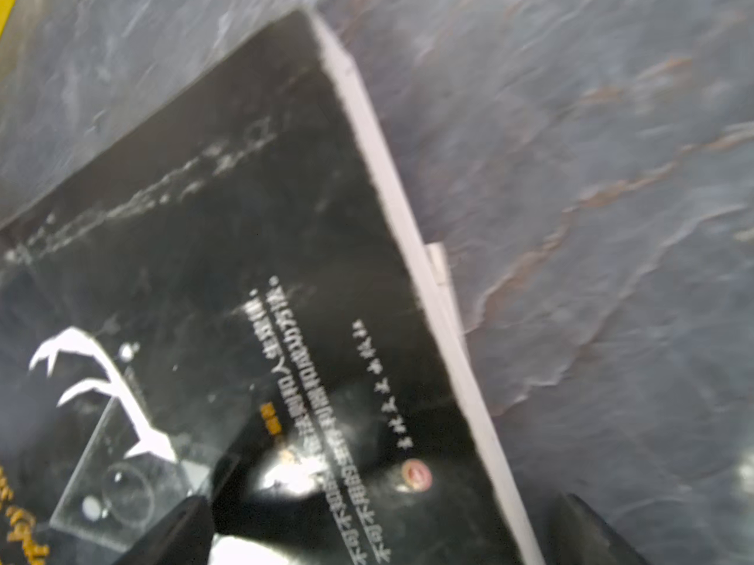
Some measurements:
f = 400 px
**Question:** Shift needed to aim at the black book, excluding any forward motion?
**Answer:** Left: 3.9 centimeters, up: 4.4 centimeters.

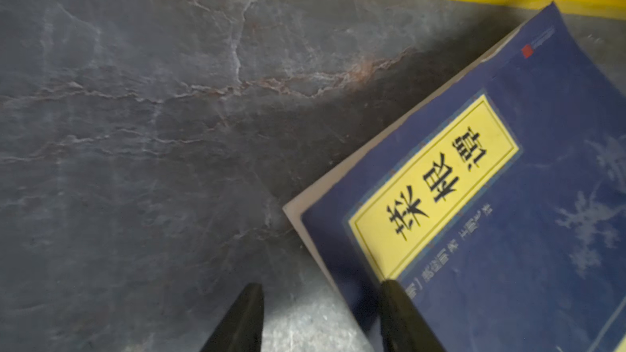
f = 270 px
**Question:** Shift needed to aim at the yellow label at (409, 210), excluding any forward motion?
**Answer:** Right: 3.8 centimeters, up: 1.8 centimeters.

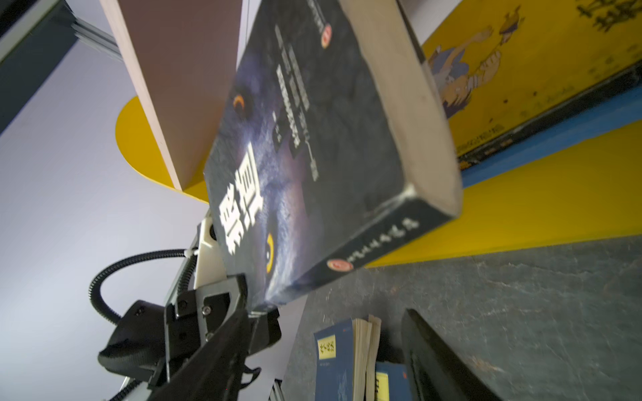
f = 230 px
**Question:** Shift needed to aim at the black book at (333, 178), excluding any forward motion?
**Answer:** Right: 0.4 centimeters, up: 5.9 centimeters.

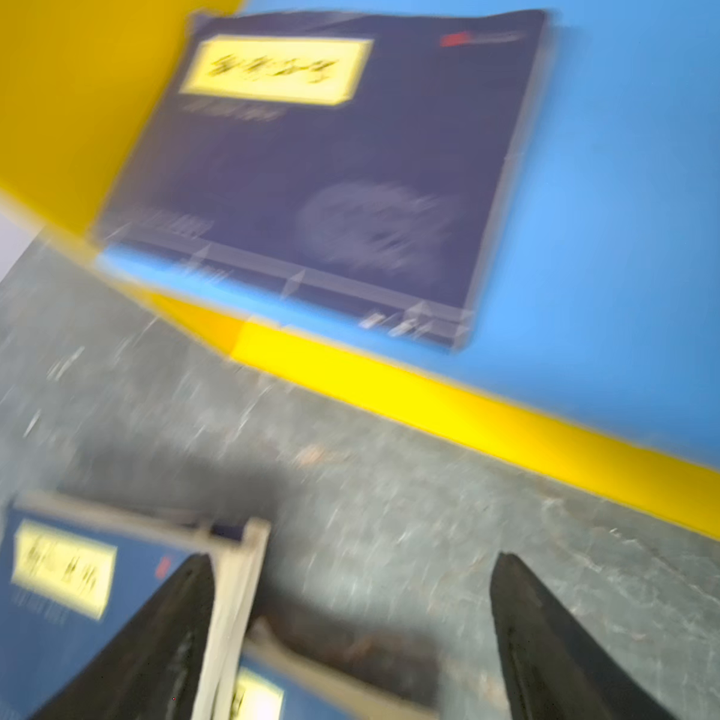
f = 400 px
**Question:** Shift needed to aim at the top navy book, excluding any forward motion?
**Answer:** Left: 1.0 centimeters, up: 7.5 centimeters.

